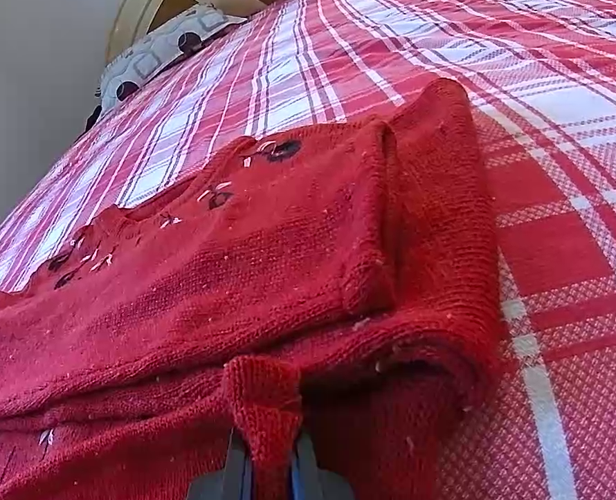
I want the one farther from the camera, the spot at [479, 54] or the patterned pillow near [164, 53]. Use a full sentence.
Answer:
Between the patterned pillow near [164, 53] and the spot at [479, 54], the one that lies farther from the camera is the patterned pillow near [164, 53].
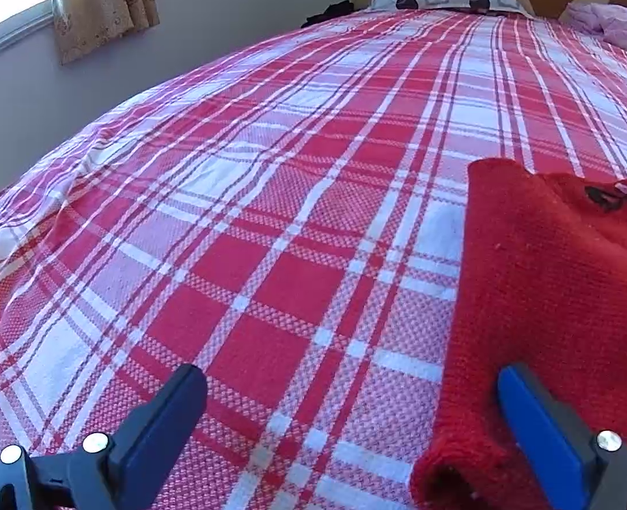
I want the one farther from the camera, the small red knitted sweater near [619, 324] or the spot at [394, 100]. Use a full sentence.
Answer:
Between the spot at [394, 100] and the small red knitted sweater near [619, 324], the one that lies farther from the camera is the spot at [394, 100].
